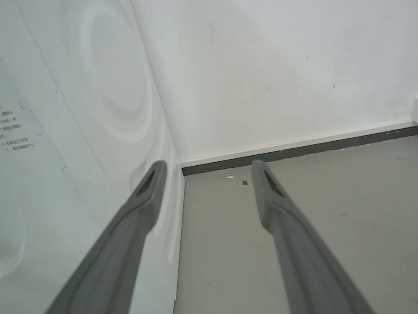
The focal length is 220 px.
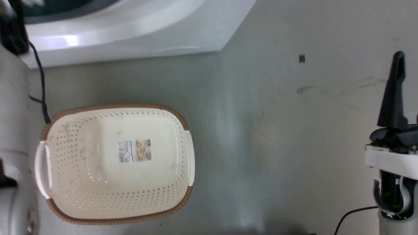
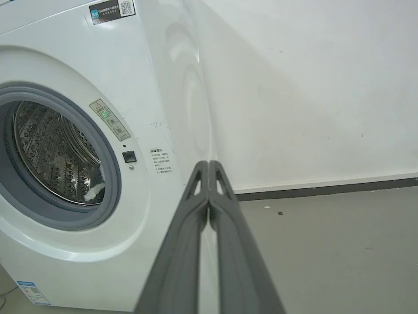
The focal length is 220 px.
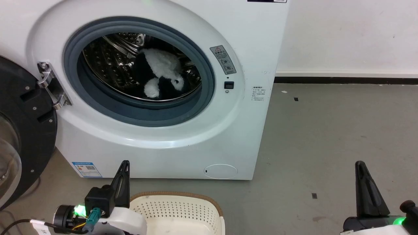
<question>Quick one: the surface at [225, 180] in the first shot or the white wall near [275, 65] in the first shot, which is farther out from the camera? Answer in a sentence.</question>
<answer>That's the surface at [225, 180] in the first shot.</answer>
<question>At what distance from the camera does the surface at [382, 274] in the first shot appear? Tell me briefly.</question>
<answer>Looks like 454 mm.</answer>
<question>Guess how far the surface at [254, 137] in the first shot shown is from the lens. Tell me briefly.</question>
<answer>791 mm, roughly.</answer>
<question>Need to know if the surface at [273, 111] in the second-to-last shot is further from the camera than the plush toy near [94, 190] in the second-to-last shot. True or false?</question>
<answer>True.</answer>
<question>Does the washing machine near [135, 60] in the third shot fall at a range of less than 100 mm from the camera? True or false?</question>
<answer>False.</answer>
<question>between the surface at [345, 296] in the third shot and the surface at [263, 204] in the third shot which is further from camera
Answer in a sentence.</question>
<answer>The surface at [263, 204] in the third shot is further away.</answer>
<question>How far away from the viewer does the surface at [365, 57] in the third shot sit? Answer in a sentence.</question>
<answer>The surface at [365, 57] in the third shot sits about 723 mm away.</answer>
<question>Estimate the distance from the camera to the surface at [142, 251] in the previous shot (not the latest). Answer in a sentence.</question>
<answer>That's 471 mm.</answer>
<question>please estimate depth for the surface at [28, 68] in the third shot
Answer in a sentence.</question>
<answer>I'd estimate 353 mm.</answer>
